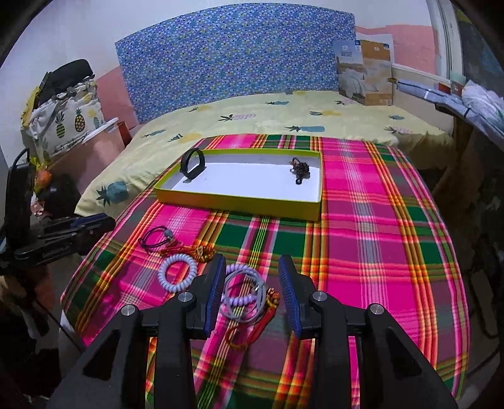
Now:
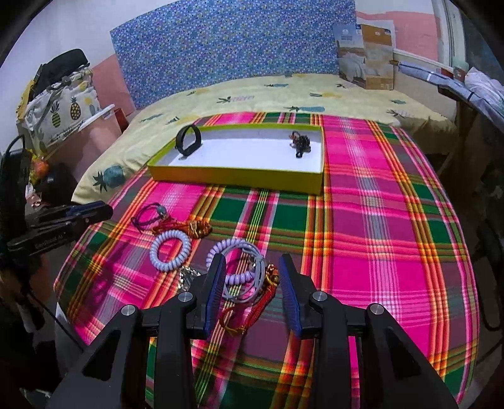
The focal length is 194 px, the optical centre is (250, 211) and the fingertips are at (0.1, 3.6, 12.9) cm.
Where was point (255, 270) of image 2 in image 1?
[257, 294]
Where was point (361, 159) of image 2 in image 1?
[358, 184]
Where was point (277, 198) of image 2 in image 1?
[277, 225]
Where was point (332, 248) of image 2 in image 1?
[327, 272]
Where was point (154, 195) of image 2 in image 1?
[160, 217]
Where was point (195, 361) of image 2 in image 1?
[202, 374]
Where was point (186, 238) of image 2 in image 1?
[193, 262]
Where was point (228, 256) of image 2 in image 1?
[232, 280]
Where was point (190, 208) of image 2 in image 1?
[195, 233]
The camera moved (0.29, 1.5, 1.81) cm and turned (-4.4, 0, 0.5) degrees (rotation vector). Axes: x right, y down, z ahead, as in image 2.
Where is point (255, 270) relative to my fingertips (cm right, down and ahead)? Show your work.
Same point in image 1: (257, 294)
Lens distortion: small
With the camera's turn undone = (257, 294) rotated by (4.4, 0, -0.5) degrees = (257, 277)
Shift in y = 277 − 270 = 7 px, too small to triangulate
Estimated depth ≈ 17.0 cm
Right of the camera ≈ 0.4 cm
Down from the camera ≈ 5.4 cm
Offset = (right, down, depth) − fingertips = (0.4, 5.4, 17.0) − (0.1, 3.6, 12.9) = (0.3, 1.8, 4.1) cm
Between the fingers? no
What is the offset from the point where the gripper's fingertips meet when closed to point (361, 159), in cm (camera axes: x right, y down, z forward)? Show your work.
Same point in image 1: (358, 184)
Lens distortion: too large to triangulate
Estimated depth ≈ 27.8 cm
Right of the camera ≈ 18.4 cm
Down from the camera ≈ -8.6 cm
Offset = (right, down, depth) − fingertips = (18.4, -8.6, 27.8) − (0.1, 3.6, 12.9) = (18.3, -12.2, 14.9) cm
Between the fingers? no
